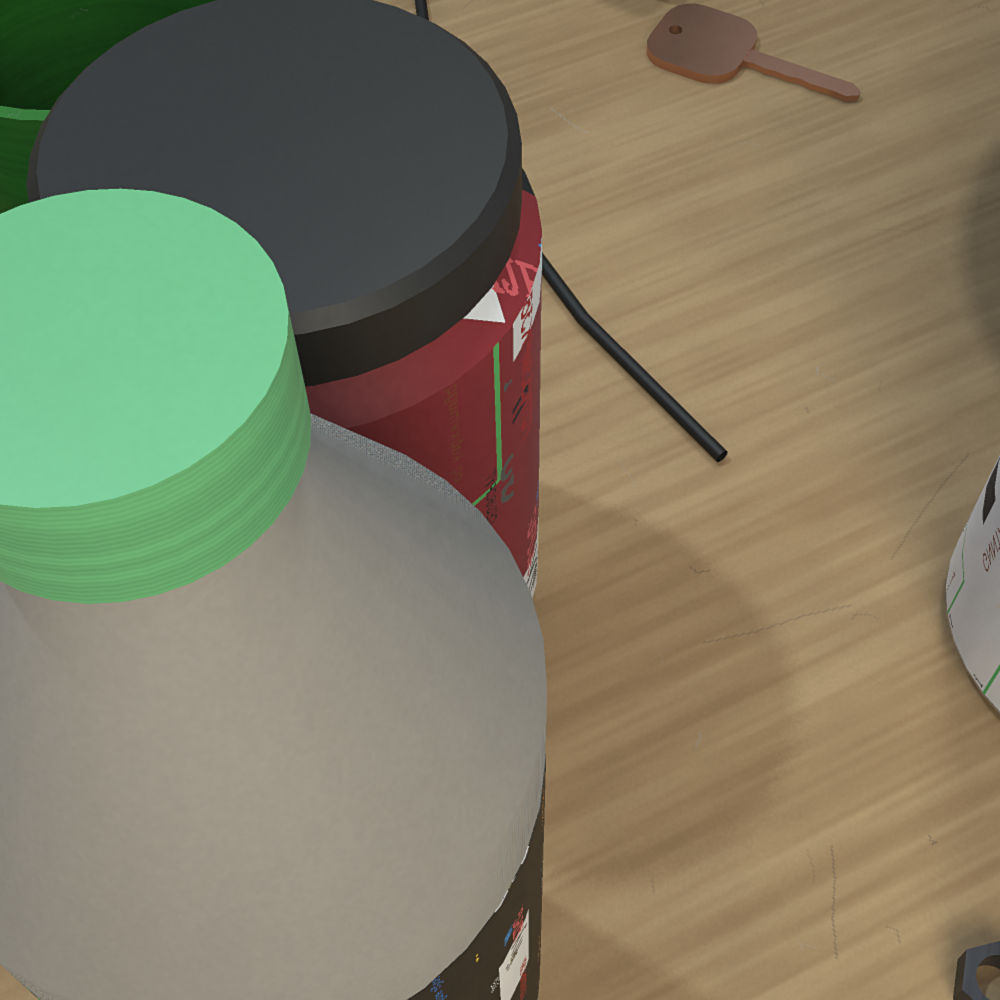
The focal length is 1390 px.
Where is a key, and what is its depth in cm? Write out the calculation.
Pixel: (726, 50)
Edges: (655, 28), (859, 93)
Size in the image = sqrt((859 - 655)^2 + (93 - 28)^2) = 214 px
True size: about 6.1 cm
Distance from the camera = focal length * true size / size in the image = 1390 * 6.1 / 214 = 39.6 cm
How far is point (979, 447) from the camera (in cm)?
32.1
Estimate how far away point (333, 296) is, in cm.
18.4
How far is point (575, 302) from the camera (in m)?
0.342
